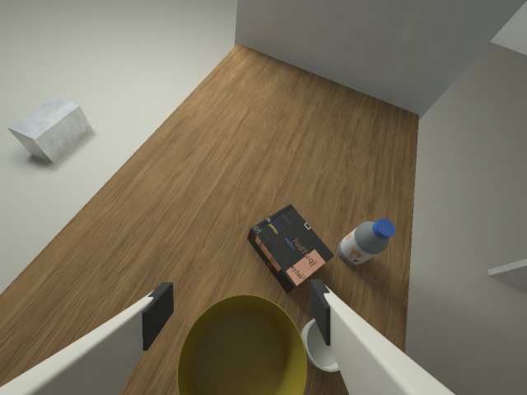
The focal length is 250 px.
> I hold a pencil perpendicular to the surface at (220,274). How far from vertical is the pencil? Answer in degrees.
0
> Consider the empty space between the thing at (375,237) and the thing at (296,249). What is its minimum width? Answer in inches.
1.4
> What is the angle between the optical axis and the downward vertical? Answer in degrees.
32
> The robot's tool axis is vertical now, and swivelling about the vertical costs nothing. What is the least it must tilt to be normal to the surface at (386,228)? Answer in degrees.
0
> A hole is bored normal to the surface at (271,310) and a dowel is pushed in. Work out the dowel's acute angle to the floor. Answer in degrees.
9
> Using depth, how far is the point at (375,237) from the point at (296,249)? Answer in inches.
4.8
